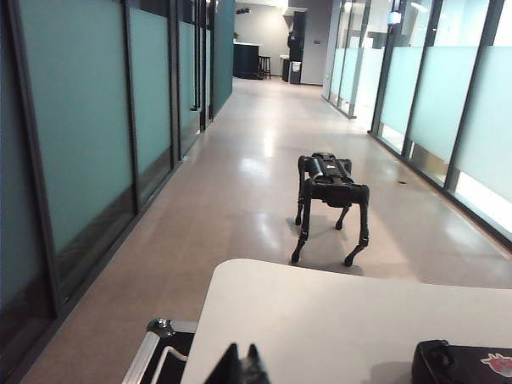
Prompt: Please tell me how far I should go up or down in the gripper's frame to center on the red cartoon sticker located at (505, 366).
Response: You'd move 272 millimetres down.

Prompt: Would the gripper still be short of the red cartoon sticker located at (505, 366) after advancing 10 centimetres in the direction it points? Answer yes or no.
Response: Yes.

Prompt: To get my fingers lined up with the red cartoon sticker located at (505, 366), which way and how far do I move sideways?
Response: Around 250 millimetres right.

